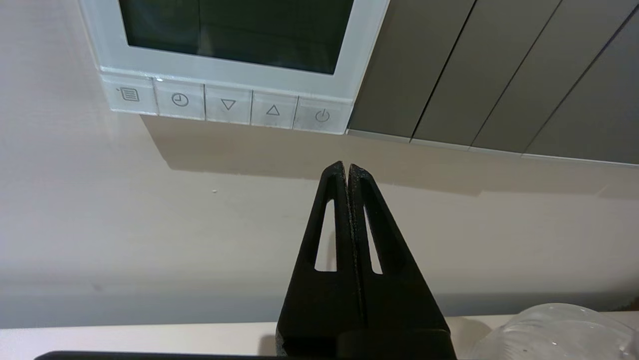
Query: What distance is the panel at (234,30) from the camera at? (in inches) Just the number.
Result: 3.8
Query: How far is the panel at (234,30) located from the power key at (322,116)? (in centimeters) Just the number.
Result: 4.2
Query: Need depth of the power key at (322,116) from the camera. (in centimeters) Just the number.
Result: 12.2
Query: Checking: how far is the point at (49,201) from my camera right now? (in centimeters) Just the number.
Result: 16.4
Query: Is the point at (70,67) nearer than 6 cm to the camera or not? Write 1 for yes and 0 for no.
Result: 0
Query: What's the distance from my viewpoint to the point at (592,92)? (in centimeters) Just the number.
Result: 13.1
